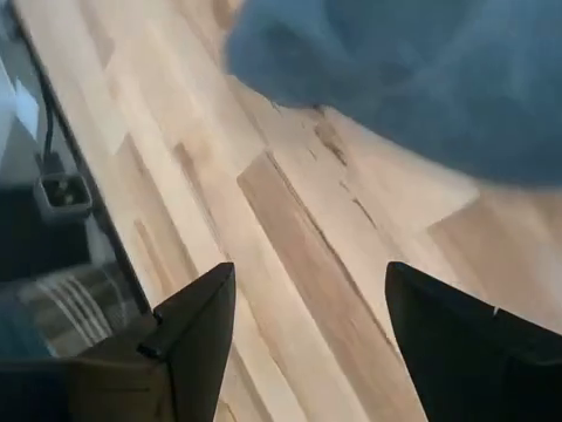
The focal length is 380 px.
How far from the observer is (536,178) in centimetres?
16.4

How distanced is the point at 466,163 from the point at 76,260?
0.45m

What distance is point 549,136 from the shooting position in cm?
15.0

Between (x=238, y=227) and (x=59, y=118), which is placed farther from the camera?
(x=59, y=118)

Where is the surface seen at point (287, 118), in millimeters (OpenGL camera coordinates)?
(4, 60, -248)

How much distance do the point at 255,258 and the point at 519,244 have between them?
0.17m

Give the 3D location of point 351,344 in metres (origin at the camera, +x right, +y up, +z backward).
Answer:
(0.045, -0.084, -0.238)

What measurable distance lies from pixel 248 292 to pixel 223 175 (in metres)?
0.09

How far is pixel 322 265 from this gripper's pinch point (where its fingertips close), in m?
0.14

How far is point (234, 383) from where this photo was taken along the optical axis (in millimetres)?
317

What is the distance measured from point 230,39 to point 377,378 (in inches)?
8.51

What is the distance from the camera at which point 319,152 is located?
9.29 inches

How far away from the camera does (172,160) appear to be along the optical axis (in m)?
0.33

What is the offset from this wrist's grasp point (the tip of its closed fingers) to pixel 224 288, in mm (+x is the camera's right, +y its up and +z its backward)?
(-24, 1, 21)

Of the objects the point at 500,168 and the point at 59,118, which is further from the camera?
the point at 59,118

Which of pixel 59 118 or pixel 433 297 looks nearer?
pixel 433 297

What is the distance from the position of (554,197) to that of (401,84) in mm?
82

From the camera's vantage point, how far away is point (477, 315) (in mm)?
72

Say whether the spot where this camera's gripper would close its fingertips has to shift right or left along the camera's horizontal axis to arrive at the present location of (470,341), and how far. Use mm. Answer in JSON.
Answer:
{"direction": "right", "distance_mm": 23}

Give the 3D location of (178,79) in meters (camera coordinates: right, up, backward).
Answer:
(-0.084, 0.108, -0.312)

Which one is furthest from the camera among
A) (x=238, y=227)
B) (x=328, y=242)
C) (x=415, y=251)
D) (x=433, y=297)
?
(x=238, y=227)

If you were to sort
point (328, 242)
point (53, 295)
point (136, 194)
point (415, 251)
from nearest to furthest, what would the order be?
point (415, 251), point (328, 242), point (136, 194), point (53, 295)

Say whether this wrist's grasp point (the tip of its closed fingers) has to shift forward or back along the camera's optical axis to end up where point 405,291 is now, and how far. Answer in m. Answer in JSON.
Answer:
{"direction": "back", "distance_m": 0.018}

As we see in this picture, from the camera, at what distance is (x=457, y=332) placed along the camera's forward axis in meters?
0.07

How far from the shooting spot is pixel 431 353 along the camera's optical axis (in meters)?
0.08

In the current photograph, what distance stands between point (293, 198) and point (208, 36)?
141mm

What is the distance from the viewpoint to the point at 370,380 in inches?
9.18
